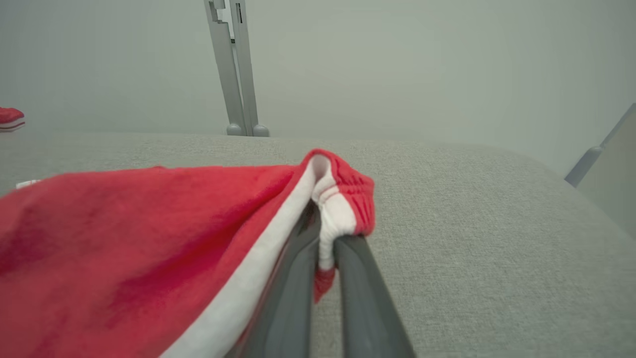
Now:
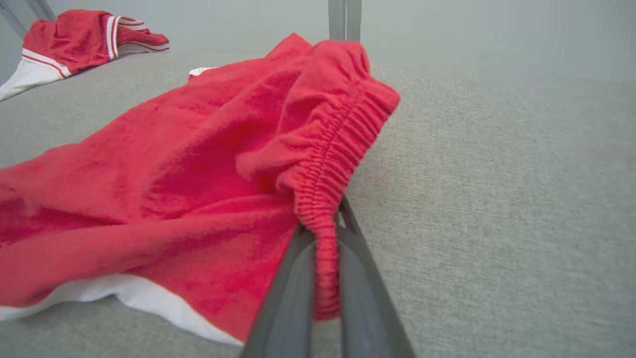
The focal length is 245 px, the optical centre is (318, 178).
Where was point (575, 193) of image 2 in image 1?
[417, 307]
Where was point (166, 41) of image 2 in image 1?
[19, 115]
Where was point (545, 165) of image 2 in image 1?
[393, 274]
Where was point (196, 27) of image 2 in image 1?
[69, 89]
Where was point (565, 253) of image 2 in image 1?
out of view
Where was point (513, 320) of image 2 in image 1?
out of view
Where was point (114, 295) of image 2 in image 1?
out of view
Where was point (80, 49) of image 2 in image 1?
out of view
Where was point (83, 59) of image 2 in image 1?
out of view
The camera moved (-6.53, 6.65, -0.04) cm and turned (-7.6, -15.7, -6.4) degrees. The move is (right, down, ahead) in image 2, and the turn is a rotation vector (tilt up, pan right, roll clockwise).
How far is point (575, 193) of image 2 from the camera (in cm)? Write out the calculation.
Match in image 1: (417, 307)
Lens distortion: too large to triangulate
Depth by eye ≈ 15.4 cm
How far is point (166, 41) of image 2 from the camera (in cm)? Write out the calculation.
Match in image 1: (19, 115)
Lens distortion: too large to triangulate
Depth by eye ≈ 50.0 cm
